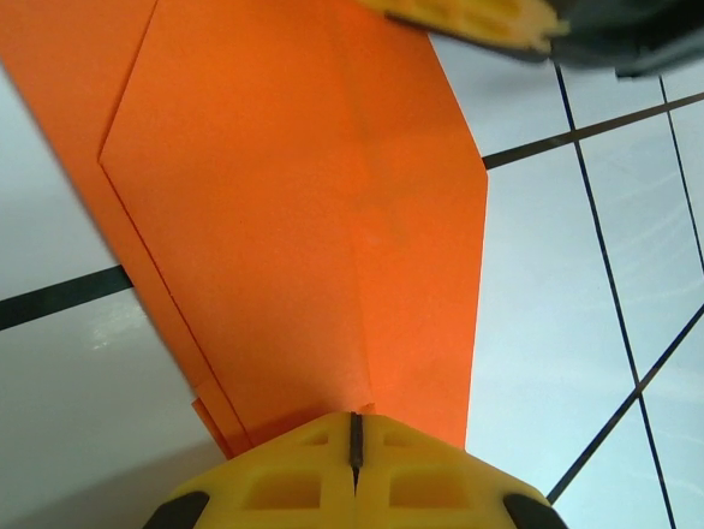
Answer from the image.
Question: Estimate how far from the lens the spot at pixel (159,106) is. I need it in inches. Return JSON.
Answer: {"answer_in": 3.2}

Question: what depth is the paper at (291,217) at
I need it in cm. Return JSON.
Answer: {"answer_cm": 9.5}

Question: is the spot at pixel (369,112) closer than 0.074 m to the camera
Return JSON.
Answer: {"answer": false}

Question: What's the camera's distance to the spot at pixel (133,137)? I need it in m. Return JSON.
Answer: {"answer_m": 0.079}

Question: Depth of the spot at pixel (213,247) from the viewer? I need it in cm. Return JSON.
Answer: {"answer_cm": 8.5}

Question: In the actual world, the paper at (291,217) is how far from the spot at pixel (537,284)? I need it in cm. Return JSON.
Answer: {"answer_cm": 8.9}

